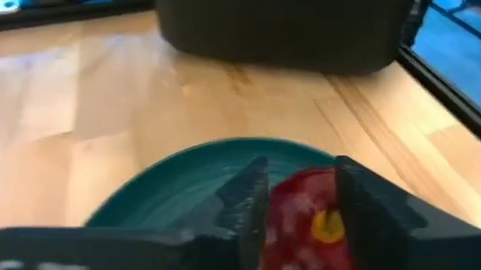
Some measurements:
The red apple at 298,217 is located 2.2 centimeters from the end effector's fingertips.
